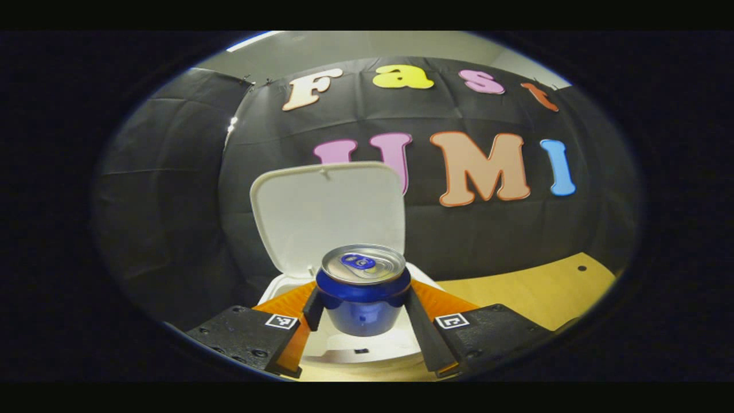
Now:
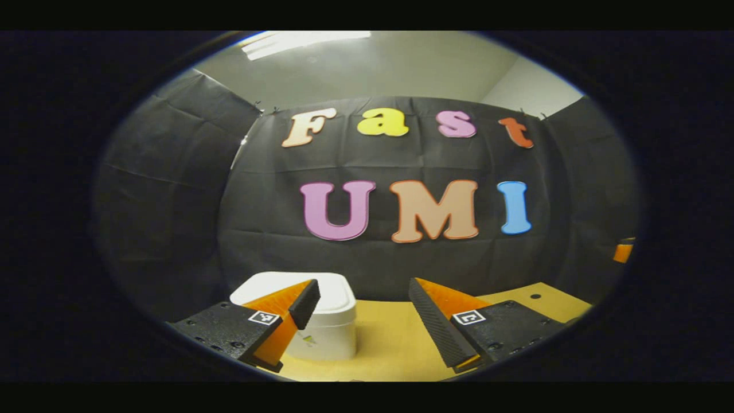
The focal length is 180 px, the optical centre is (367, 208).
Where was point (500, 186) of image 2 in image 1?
[542, 143]
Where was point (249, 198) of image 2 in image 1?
[252, 173]
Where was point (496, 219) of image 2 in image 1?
[544, 179]
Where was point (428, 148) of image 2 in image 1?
[461, 101]
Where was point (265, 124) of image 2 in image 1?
[258, 95]
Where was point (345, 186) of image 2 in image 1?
[373, 140]
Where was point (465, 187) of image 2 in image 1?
[512, 141]
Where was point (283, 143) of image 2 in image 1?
[284, 107]
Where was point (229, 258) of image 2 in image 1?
[240, 249]
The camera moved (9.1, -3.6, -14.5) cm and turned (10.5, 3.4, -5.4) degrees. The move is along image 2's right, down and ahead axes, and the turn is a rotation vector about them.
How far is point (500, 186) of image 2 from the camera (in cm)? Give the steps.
Same point in image 1: (542, 143)
Lens distortion: too large to triangulate
Depth by eye ~ 57.6 cm
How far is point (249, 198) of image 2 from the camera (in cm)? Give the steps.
Same point in image 1: (252, 173)
Lens distortion: too large to triangulate
Depth by eye ~ 73.4 cm
